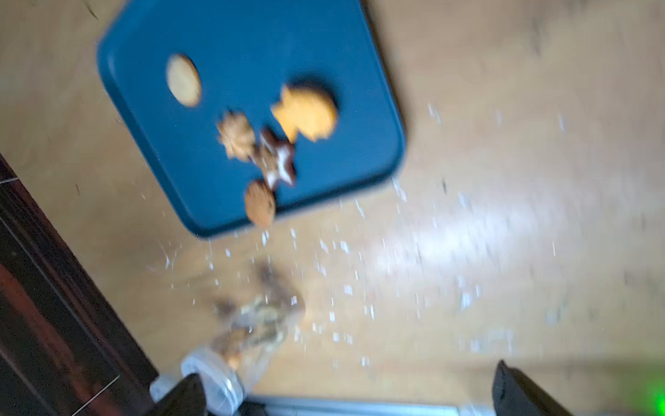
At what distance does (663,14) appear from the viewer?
14.3cm

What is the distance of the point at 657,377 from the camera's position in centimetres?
20.5

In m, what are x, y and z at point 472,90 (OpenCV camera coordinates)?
(0.091, -0.071, 0.194)

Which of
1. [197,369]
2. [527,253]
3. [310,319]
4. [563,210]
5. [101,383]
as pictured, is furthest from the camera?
[101,383]

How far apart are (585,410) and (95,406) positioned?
865 millimetres

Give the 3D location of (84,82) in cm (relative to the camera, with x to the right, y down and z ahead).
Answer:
(-30.5, -14.3, 39.4)

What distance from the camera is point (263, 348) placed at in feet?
1.040

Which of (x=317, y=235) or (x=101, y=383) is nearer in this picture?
(x=317, y=235)

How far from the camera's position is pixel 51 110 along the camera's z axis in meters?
0.458

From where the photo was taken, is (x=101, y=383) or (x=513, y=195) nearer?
(x=513, y=195)

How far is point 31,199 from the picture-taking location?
2.255ft

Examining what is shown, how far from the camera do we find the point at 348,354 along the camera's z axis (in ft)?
1.177

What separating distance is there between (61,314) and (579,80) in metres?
0.914

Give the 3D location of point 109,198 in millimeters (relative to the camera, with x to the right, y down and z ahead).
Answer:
(-338, -12, 481)

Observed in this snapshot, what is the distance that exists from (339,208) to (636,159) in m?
0.206

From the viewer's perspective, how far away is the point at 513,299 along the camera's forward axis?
23.4 cm

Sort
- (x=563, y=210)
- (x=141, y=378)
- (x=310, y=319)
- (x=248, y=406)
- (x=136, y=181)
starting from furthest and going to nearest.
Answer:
(x=141, y=378) → (x=248, y=406) → (x=136, y=181) → (x=310, y=319) → (x=563, y=210)

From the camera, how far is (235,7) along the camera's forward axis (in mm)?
251

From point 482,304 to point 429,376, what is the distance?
11.1 cm

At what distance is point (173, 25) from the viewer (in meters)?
0.288

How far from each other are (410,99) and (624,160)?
132 millimetres

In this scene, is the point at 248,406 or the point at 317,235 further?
the point at 248,406

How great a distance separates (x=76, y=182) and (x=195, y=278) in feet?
0.841
